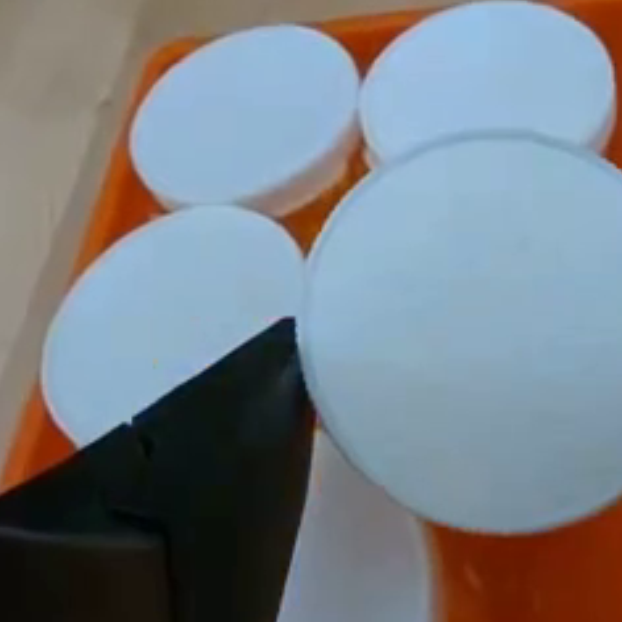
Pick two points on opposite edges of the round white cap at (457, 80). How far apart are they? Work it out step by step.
Actual size: about 4.3 cm
Endpoints: (366, 85), (613, 72)
Size in pixels = sqrt((613 - 366)^2 + (85 - 72)^2) = 247 px
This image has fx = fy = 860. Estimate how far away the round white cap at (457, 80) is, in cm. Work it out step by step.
Depth = focal length * actual size / size in pixels = 860 * 4.3 / 247 = 15.0 cm
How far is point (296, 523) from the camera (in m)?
0.07
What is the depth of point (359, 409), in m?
0.09
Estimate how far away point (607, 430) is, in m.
0.09
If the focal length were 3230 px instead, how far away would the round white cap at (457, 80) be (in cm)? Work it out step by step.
Depth = focal length * actual size / size in pixels = 3230 * 4.3 / 247 = 56.2 cm
